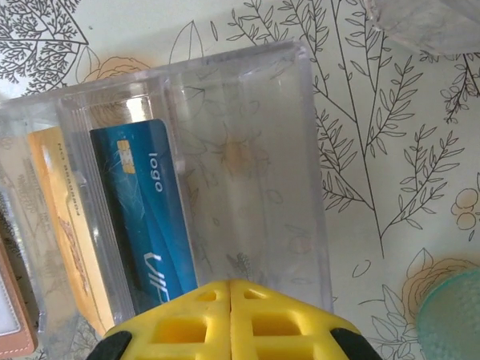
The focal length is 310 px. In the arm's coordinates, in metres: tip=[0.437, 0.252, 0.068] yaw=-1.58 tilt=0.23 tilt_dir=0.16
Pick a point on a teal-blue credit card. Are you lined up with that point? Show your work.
Teal-blue credit card: at (133, 155)
Going straight down, the gripper lands at: (232, 228)
Gap right in the image ≈ -0.028 m
Gap up in the image ≈ 0.041 m
Image right, in the arm's axes = (cos(yaw), sin(yaw)) = (cos(-1.58), sin(-1.58)) = (-0.009, -1.000)
Image up, in the arm's axes = (-sin(yaw), cos(yaw)) = (1.000, -0.009)
Move = gap right · image right + gap up · image up = -0.028 · (-0.009, -1.000) + 0.041 · (1.000, -0.009) = (0.041, 0.028) m
New position = tip + move = (0.437, 0.252) + (0.041, 0.028) = (0.478, 0.280) m
Distance to move = √(0.041² + 0.028²) = 0.050 m
Lined up (within 0.02 m)? 0.050 ≥ 0.02, so no
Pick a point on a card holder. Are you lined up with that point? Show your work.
Card holder: at (0, 329)
Going straight down, the gripper lands at: (232, 228)
Gap right in the image ≈ -0.115 m
Gap up in the image ≈ -0.051 m
Image right, in the arm's axes = (cos(yaw), sin(yaw)) = (cos(-1.58), sin(-1.58)) = (-0.009, -1.000)
Image up, in the arm's axes = (-sin(yaw), cos(yaw)) = (1.000, -0.009)
Move = gap right · image right + gap up · image up = -0.115 · (-0.009, -1.000) + (-0.051) · (1.000, -0.009) = (-0.050, 0.115) m
New position = tip + move = (0.437, 0.252) + (-0.050, 0.115) = (0.387, 0.367) m
Distance to move = √((-0.050)² + 0.115²) = 0.125 m
Lined up (within 0.02 m)? 0.125 ≥ 0.02, so no
